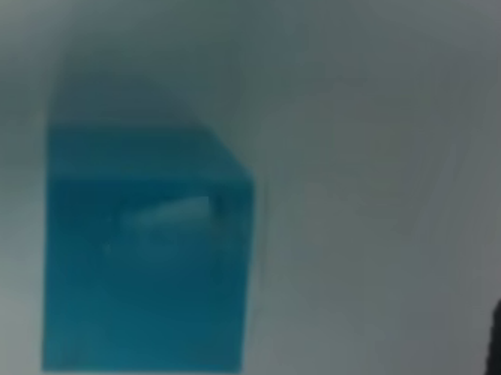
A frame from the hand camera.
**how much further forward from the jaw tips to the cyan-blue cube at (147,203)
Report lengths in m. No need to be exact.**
0.05 m.

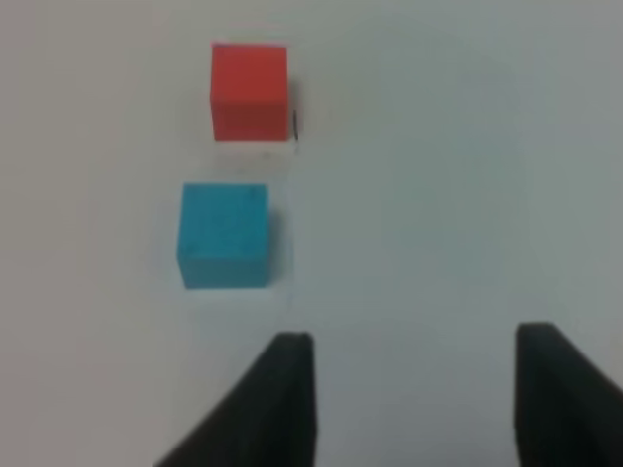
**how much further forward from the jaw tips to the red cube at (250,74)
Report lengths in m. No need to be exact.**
0.29 m.

